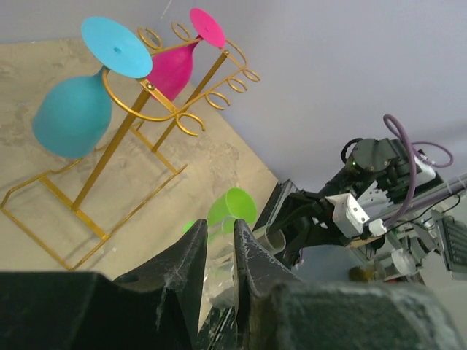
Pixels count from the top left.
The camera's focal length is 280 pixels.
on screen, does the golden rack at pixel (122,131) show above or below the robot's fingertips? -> Above
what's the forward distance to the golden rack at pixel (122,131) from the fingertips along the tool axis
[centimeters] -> 19.5 cm
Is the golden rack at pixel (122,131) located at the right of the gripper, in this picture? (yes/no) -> No
